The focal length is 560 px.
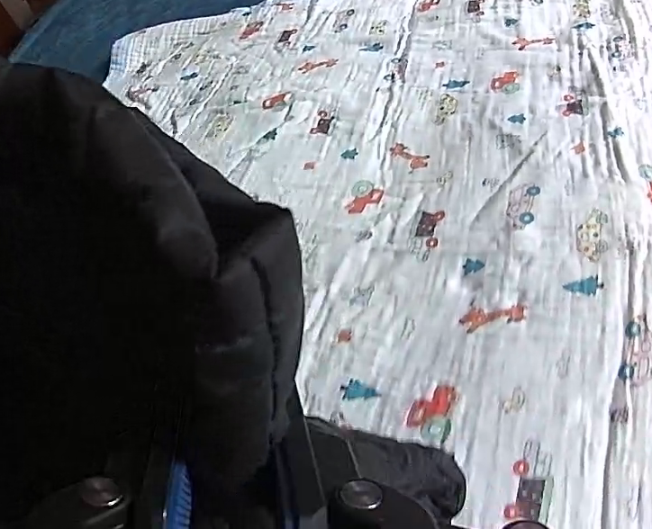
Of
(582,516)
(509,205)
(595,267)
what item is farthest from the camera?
(509,205)

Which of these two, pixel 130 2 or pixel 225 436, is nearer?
pixel 225 436

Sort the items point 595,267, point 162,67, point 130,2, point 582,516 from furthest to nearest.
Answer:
point 130,2 → point 162,67 → point 595,267 → point 582,516

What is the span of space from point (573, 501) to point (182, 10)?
40.83 inches

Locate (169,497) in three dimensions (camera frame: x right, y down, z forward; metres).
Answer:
(-0.022, 0.035, 0.074)

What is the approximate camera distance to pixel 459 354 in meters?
0.40

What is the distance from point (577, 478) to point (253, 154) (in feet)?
1.57

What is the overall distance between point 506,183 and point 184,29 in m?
0.66

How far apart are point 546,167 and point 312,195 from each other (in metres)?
0.23

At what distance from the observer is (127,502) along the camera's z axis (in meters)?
0.07

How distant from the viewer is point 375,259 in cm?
48.3

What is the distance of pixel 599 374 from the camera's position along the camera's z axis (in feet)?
1.13

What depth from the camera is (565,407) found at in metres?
0.34

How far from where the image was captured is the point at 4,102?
3.21 inches

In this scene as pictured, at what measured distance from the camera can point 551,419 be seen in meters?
0.34

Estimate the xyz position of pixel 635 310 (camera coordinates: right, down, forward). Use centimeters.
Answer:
(22.9, 3.6, 36.1)

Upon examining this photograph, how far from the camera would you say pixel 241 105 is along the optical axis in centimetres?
69.2

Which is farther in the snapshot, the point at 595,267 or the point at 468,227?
the point at 468,227

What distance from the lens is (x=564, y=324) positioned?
0.38m

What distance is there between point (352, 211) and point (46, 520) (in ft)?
1.56

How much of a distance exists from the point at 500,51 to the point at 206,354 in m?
0.63

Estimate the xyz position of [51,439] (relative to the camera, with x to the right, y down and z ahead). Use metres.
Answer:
(-0.082, 0.055, 0.149)

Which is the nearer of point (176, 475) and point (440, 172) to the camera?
point (176, 475)
